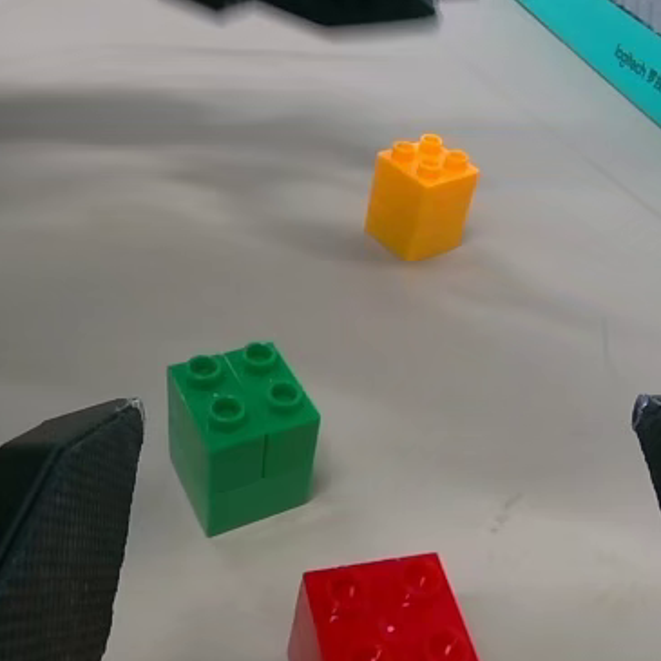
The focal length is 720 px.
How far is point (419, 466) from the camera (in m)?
0.207
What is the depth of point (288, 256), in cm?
27.4
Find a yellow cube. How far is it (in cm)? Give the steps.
Pixel: (421, 196)
Edges: (402, 257), (437, 135)
Size in the image = √((437 - 402)² + (257 - 135)²) = 127 px
Real size ≈ 5.1 cm
Distance = focal length · real size / size in the image = 720 · 5.1 / 127 = 28.9 cm
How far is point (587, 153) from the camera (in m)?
0.382
